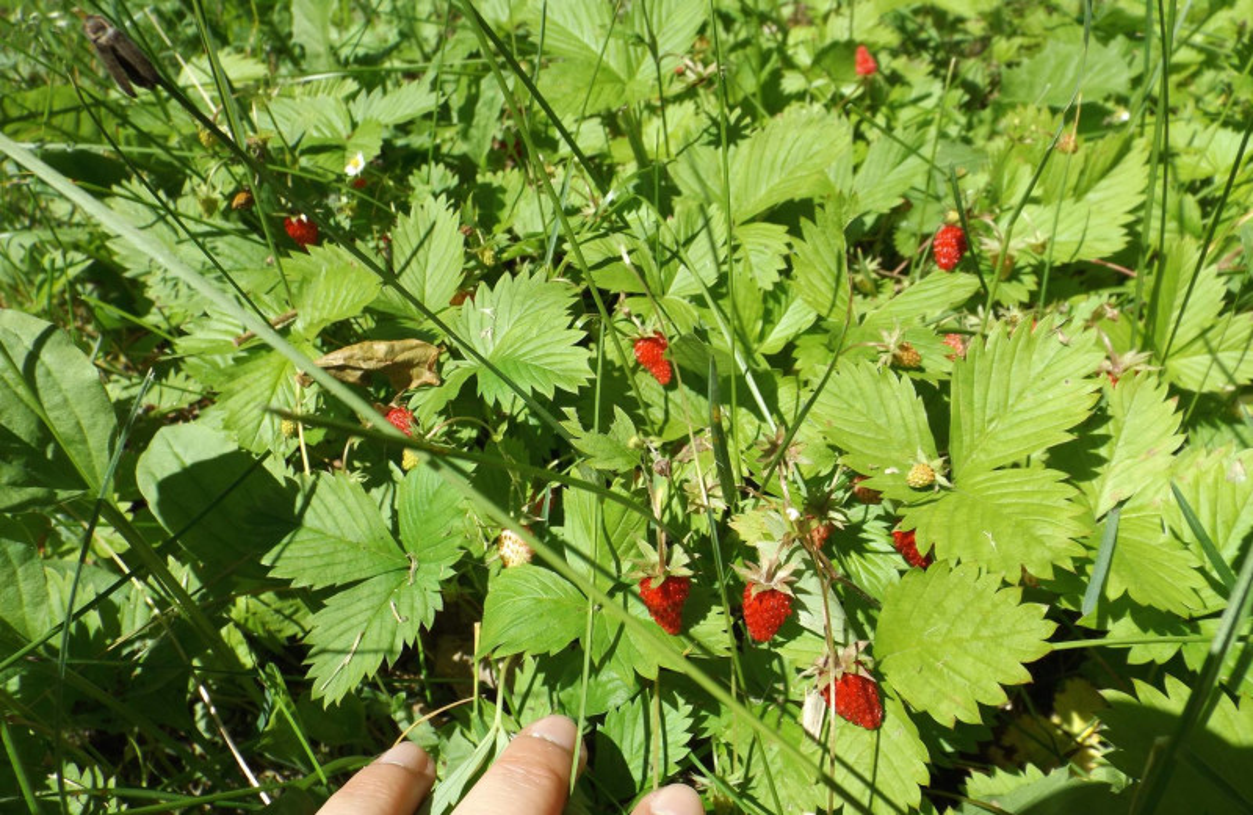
**Question:** Checking: how far is the withered leaf at (384, 364) from my camera right now? Give it in centimetres. Number only.
**Answer:** 23.4

**Question:** Checking: how far is the wild strawberry at (851, 685) from my camera right now? Give it in centimetres. Number only.
**Answer:** 18.6

**Question:** Checking: how far is the serrated green leaf at (1003, 522) from my camera right now? Give it in centimetres. Number only.
**Answer:** 19.2

**Question:** Checking: how far is the red strawberry at (766, 597) from my camera right now? Give it in centimetres. Number only.
**Answer:** 18.6

**Question:** What's the actual width across the wild strawberry at (851, 685)? Give it in centimetres. Number only.
**Answer:** 1.0

**Question:** How long is the wild strawberry at (851, 685) from one end to the other? Give it in centimetres. Number only.
**Answer:** 1.7

